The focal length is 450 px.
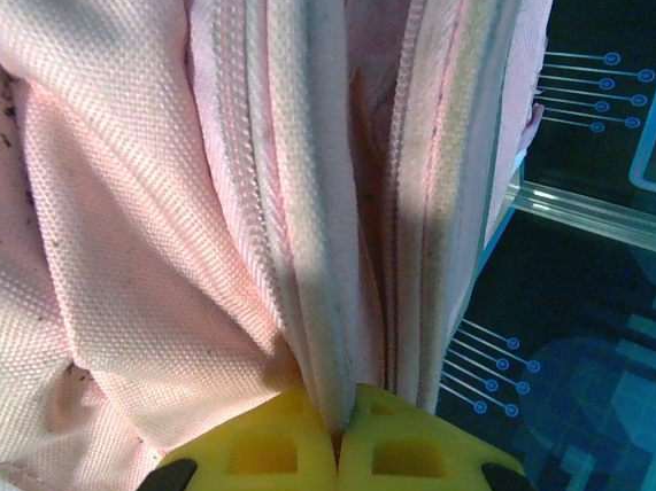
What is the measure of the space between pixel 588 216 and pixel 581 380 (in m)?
0.264

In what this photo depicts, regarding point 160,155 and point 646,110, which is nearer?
point 160,155

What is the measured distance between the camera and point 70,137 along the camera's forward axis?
0.244 feet

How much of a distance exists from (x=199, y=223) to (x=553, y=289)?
73.5 cm

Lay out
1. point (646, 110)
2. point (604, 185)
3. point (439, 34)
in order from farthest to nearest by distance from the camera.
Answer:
1. point (604, 185)
2. point (646, 110)
3. point (439, 34)

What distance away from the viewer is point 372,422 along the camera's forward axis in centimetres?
7.3

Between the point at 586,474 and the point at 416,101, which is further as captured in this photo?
the point at 586,474

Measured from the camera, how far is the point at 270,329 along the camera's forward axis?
0.247ft

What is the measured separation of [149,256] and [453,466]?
59 millimetres

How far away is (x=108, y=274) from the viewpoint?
3.03 inches

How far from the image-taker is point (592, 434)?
0.586 m

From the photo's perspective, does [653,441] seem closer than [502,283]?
Yes

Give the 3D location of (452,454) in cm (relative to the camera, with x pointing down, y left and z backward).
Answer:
(3.0, -1.8, -6.4)

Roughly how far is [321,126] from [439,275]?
0.119 feet

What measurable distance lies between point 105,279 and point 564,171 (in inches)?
29.92

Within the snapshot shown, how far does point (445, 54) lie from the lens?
0.218 ft

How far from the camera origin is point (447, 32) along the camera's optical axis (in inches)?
2.58

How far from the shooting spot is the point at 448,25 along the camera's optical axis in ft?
0.214

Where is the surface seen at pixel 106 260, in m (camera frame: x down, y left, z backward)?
(0.003, 0.038, -0.077)

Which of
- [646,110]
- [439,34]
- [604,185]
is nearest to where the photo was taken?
[439,34]

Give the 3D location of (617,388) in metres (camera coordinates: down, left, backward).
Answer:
(0.197, -0.398, -0.604)

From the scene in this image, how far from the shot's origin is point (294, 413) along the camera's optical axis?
76mm

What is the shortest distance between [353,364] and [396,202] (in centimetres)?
2.8
